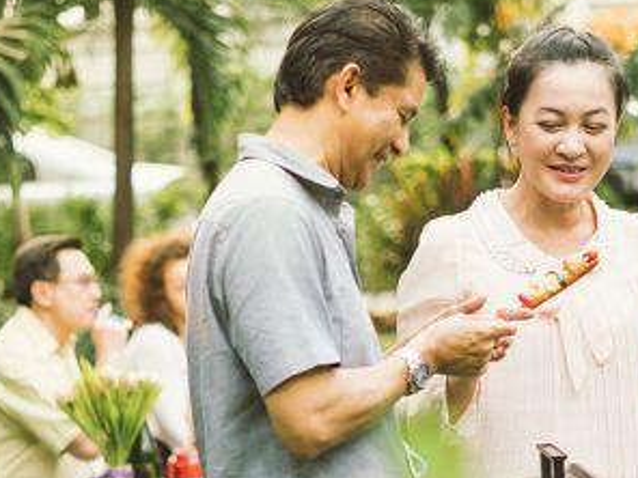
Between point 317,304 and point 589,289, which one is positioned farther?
point 589,289

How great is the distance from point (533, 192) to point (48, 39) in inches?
263

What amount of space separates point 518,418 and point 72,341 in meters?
3.56

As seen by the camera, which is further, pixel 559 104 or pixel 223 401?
pixel 559 104

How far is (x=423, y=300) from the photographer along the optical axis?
135 inches

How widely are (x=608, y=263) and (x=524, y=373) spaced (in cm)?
28

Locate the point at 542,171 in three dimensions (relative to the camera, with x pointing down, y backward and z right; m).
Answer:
(-0.12, -3.42, 0.41)

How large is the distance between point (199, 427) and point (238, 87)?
8577mm

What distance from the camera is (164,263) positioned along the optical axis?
269 inches

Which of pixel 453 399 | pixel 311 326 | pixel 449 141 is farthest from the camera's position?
pixel 449 141

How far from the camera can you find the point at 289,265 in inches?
101

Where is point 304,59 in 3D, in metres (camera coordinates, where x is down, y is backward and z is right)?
(-0.26, -2.75, -0.02)

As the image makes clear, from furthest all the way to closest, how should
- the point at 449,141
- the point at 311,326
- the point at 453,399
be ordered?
the point at 449,141, the point at 453,399, the point at 311,326

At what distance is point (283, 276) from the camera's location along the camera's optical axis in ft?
8.39

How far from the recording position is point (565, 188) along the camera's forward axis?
3.39 metres

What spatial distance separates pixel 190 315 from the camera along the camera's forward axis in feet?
8.92

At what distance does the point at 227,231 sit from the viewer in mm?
2607

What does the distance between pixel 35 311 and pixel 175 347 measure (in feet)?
1.67

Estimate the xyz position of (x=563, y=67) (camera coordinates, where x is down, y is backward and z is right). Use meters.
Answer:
(-0.32, -3.45, 0.45)

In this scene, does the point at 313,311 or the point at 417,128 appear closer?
the point at 313,311

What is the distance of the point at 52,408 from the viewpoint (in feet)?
20.5

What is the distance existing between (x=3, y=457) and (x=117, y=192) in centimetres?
399

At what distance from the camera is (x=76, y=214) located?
16158mm
